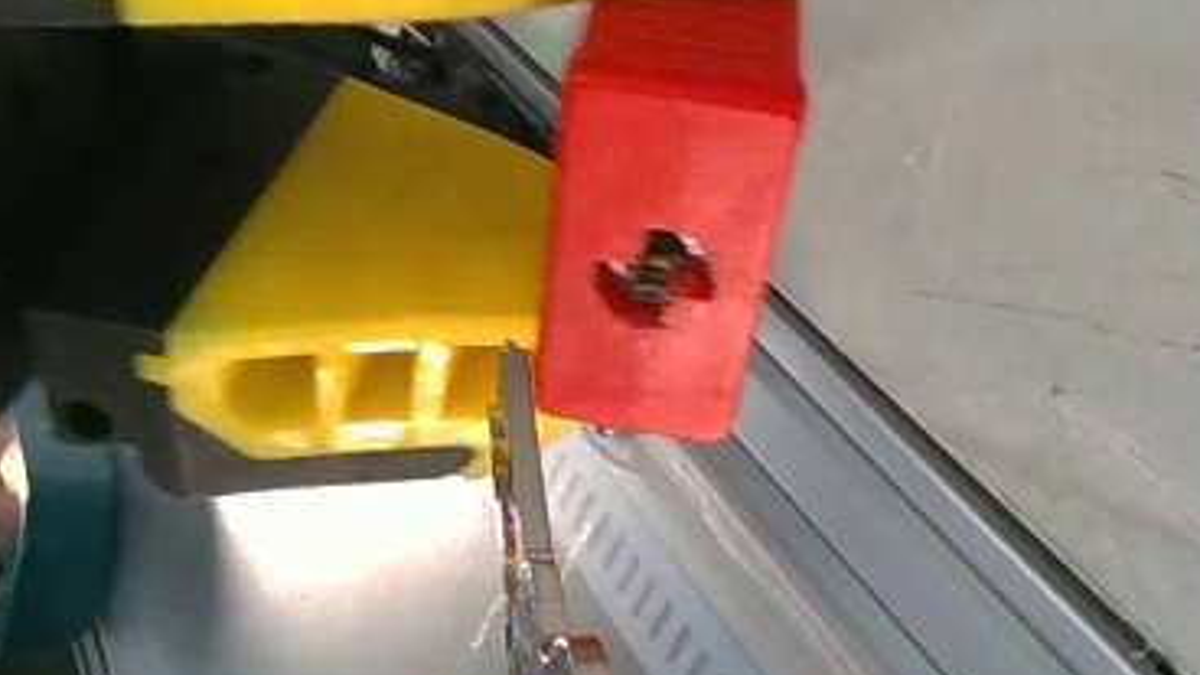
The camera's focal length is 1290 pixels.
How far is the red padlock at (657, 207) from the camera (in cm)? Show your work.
True span ≈ 1.9 cm
Opposite edges: (555, 198), (779, 218)
Span in the image = √((779 − 555)² + (218 − 198)²) = 225 px
Distance = focal length × true span / span in the image = 1290 × 1.9 / 225 = 10.9 cm
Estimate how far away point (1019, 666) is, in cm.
32.6
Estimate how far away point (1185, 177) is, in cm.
30.1
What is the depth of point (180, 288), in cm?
14.0
